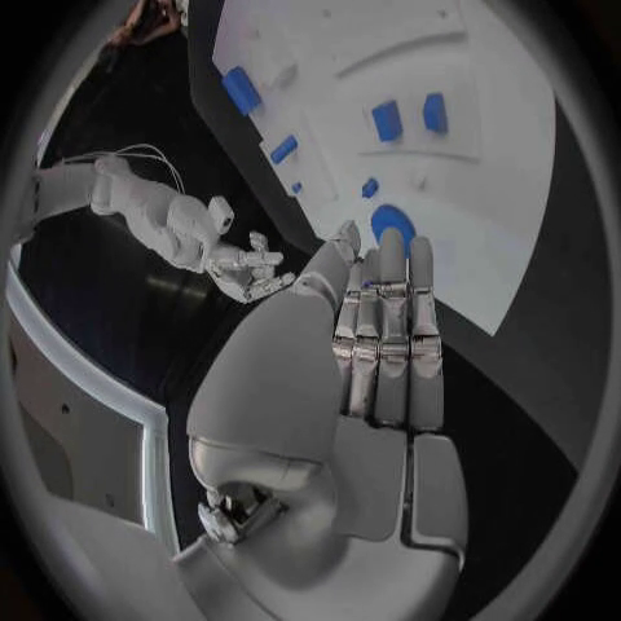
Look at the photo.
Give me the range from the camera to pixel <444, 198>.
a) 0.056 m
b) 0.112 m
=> b) 0.112 m
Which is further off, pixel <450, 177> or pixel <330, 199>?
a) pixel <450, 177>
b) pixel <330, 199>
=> b) pixel <330, 199>
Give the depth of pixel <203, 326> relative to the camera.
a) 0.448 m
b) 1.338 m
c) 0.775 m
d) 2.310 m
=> b) 1.338 m
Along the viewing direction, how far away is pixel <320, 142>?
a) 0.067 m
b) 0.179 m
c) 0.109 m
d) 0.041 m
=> b) 0.179 m
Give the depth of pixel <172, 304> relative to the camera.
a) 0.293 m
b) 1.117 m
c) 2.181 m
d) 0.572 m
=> b) 1.117 m
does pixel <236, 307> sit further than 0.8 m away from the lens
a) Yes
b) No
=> a) Yes
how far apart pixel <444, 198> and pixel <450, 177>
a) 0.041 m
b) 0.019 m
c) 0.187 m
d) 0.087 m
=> b) 0.019 m
